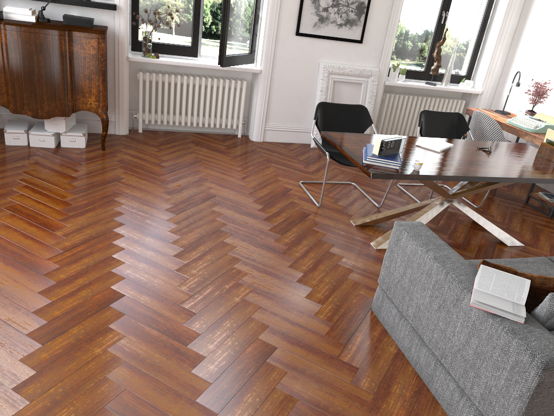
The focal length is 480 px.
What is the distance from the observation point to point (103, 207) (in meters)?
3.95

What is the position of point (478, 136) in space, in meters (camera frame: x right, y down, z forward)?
(2.27, -0.92, 5.41)

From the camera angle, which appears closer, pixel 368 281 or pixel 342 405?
pixel 342 405

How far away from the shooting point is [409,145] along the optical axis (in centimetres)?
413

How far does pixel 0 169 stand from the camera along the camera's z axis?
14.3ft

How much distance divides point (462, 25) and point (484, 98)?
1.10 metres

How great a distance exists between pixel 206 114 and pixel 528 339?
483cm

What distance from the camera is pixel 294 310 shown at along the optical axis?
3.03m

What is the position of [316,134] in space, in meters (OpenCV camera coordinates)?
(0.51, -1.09, 6.22)

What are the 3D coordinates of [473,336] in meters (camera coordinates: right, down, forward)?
(0.91, 0.55, 2.24)

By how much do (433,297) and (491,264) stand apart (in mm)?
338

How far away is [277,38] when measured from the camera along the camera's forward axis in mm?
5733

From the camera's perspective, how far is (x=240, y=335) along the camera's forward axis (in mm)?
2742

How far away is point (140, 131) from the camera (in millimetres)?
5899

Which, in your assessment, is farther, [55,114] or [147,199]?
[55,114]

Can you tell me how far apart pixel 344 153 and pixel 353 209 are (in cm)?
103

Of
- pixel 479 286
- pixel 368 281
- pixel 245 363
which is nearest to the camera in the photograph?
pixel 479 286

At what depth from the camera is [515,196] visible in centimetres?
563

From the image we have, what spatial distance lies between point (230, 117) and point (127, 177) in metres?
1.97

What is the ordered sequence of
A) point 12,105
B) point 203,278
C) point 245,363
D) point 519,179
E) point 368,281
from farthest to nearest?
1. point 12,105
2. point 519,179
3. point 368,281
4. point 203,278
5. point 245,363

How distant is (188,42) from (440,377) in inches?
188

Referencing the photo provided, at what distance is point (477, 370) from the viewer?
221 cm

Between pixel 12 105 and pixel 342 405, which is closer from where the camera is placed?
pixel 342 405
